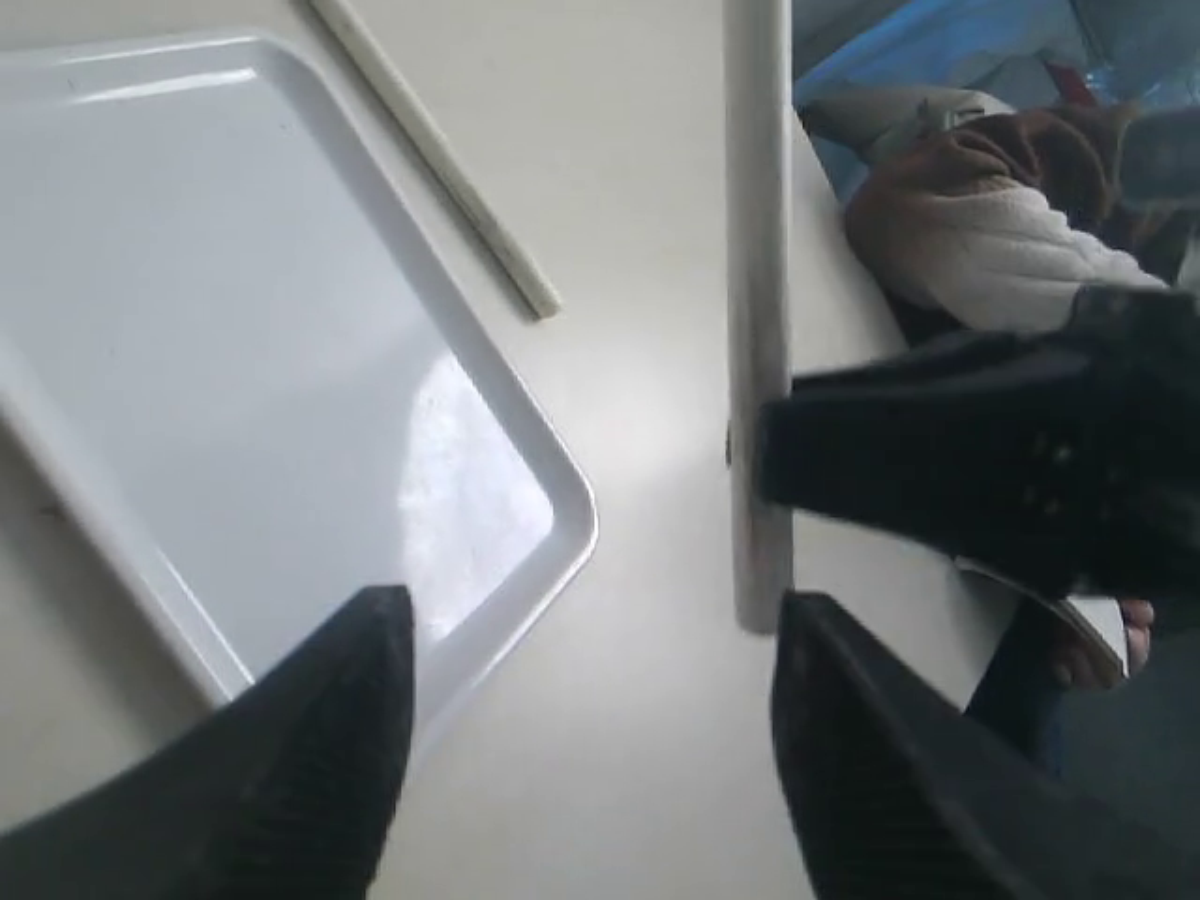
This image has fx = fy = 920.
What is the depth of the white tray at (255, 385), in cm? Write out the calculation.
True span ≈ 26.4 cm
Edges: (34, 53), (458, 699)
Apparent span = √((458 − 34)² + (699 − 53)²) = 773 px
Distance = focal length × true span ÷ apparent span = 920 × 26.4 ÷ 773 = 31.4 cm
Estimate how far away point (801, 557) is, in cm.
54.5
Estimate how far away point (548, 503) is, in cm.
41.0
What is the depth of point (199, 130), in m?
0.35
